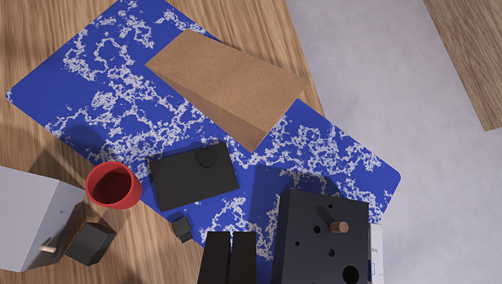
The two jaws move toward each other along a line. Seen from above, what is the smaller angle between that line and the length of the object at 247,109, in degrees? 38
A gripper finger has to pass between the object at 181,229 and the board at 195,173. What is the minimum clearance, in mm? 13
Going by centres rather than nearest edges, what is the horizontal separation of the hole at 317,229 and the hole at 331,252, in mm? 30
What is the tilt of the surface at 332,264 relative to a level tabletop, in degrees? 0
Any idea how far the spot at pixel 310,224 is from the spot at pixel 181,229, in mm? 151
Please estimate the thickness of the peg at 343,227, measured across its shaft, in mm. 12
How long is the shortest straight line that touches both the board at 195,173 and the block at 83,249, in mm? 53
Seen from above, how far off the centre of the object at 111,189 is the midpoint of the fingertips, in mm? 116
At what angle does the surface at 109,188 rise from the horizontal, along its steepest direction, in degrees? 1
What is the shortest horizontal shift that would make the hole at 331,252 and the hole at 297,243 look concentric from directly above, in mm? 41
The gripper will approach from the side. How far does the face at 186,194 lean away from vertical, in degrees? 90
